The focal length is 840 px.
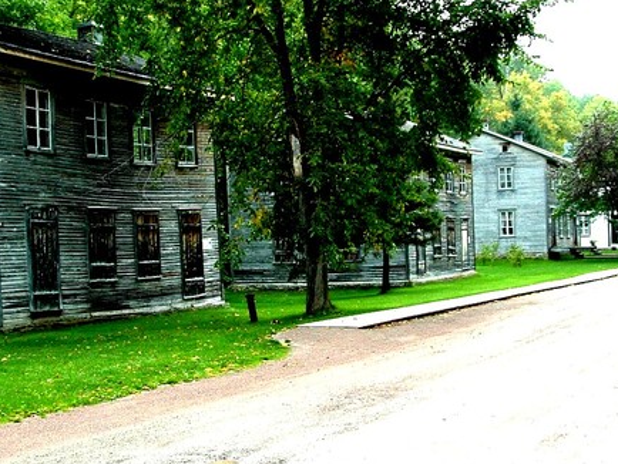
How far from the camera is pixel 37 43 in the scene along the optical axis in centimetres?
2506

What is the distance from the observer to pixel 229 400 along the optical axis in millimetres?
10643

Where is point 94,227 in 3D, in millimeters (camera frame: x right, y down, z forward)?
(-6594, -150, 25751)

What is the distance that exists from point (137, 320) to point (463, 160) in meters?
27.6

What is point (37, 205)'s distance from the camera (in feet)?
77.5

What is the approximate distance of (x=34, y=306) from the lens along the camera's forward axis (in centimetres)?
2332

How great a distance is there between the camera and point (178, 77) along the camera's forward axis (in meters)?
23.5

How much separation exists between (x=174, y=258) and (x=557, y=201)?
41290mm

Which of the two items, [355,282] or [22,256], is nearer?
[22,256]

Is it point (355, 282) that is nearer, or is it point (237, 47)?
point (237, 47)

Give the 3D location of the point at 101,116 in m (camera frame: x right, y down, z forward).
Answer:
(-6.53, -3.65, 26.45)

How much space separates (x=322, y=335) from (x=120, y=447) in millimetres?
10251

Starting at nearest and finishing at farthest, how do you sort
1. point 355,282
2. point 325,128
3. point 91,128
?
1. point 325,128
2. point 91,128
3. point 355,282

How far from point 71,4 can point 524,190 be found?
34525mm

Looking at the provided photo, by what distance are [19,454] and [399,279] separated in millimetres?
31039

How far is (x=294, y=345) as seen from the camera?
16.9m

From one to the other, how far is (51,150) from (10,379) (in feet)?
39.1

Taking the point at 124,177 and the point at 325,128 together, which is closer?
the point at 325,128

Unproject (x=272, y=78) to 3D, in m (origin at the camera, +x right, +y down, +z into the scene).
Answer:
(-1.07, -4.51, 24.81)

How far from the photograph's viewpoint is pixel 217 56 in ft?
79.7

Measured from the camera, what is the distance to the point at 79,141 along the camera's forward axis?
2542 centimetres

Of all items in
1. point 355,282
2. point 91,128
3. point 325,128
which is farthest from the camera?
point 355,282

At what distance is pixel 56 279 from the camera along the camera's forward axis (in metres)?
24.2
